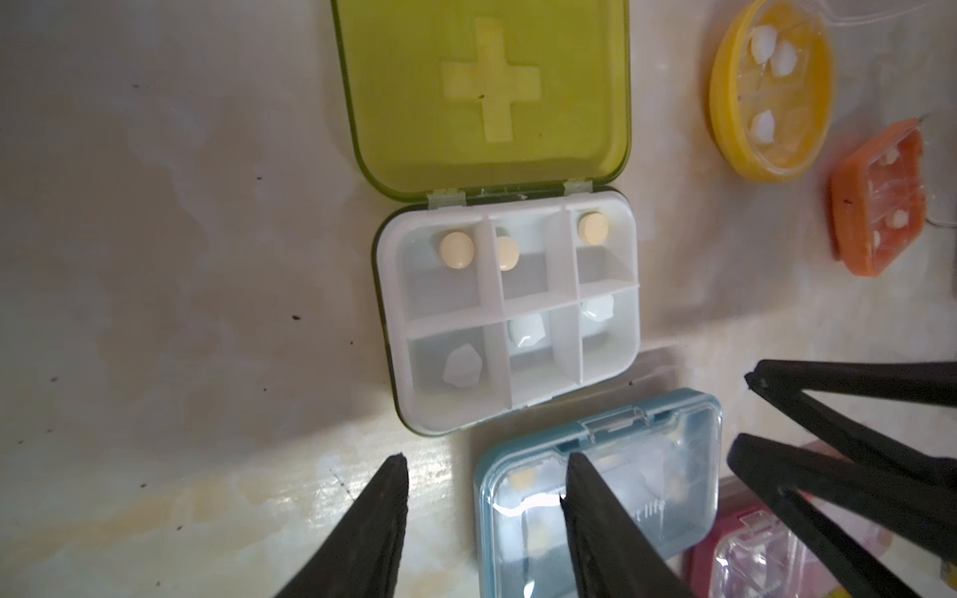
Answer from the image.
- Hey, is the hand aimed at the white tray seen at (446, 308) to within about 16 millimetres?
a) Yes
b) No
- b) No
- How far is the white tray seen at (446, 308) in front of your fingers, counting only the gripper's forward direction?
a) 38 millimetres
b) 26 millimetres
- a) 38 millimetres
